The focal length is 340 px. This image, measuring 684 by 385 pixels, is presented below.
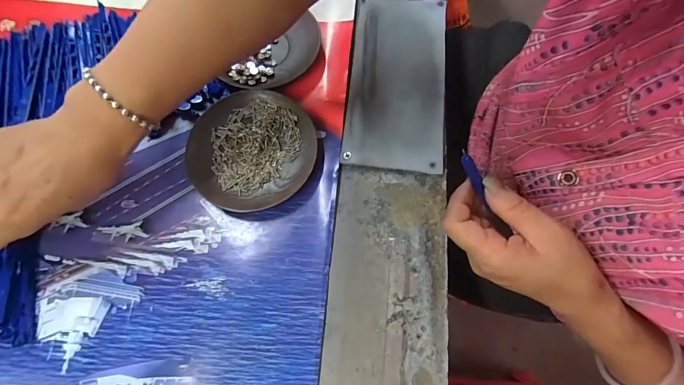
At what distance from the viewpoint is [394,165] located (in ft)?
1.037

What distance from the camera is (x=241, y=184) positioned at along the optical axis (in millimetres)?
304

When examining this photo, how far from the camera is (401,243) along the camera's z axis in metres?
0.297

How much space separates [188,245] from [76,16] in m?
0.301

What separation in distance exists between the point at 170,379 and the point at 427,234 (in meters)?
0.236

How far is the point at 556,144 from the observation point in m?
0.275

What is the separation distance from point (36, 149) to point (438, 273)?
31.2 cm

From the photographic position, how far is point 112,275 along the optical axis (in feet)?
0.949

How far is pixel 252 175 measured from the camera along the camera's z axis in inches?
12.05

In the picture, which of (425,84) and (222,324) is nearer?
(222,324)

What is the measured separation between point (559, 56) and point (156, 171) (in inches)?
13.20

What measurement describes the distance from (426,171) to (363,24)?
0.174 meters

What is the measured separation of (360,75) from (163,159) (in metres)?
0.208

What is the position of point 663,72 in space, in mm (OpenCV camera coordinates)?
(198, -74, 210)

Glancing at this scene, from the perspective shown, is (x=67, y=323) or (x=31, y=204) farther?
(x=67, y=323)

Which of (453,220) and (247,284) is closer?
(453,220)

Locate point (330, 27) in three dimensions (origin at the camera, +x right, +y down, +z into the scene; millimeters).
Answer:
(-12, -177, 366)

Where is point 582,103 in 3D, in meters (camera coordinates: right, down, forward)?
(0.166, -0.061, 0.235)

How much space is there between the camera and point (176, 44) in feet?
0.717

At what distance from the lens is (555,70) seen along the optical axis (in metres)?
0.225

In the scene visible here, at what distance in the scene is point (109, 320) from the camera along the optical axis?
10.91 inches
